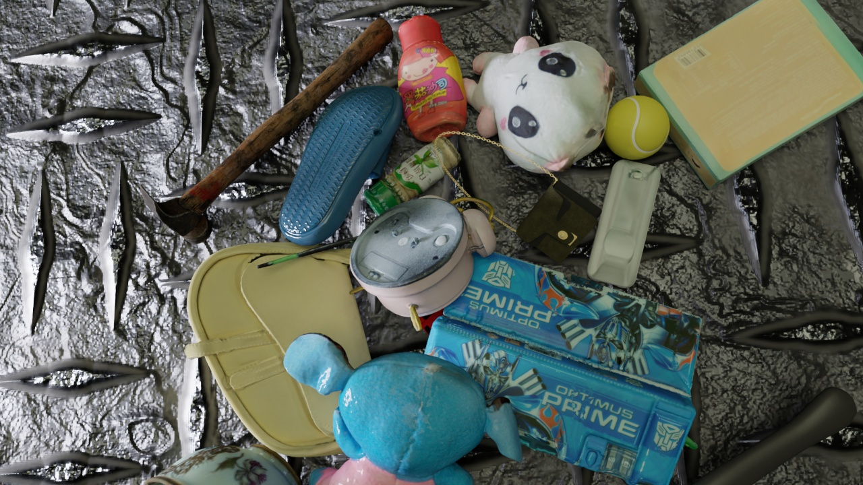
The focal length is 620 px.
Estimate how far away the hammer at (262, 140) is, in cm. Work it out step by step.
Opposite edges: (152, 210), (392, 36)
True size across the line of sight ≈ 32.2 cm
Apparent size = √((392 - 152)² + (210 - 36)²) = 296 px
Depth = focal length · true size / apparent size = 620 · 32.2 / 296 = 67.4 cm
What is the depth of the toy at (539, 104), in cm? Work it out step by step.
Opposite edges: (464, 84), (614, 84)
True size across the line of sight ≈ 15.8 cm
Apparent size = 614 - 464 = 150 px
Depth = focal length · true size / apparent size = 620 · 15.8 / 150 = 65.3 cm
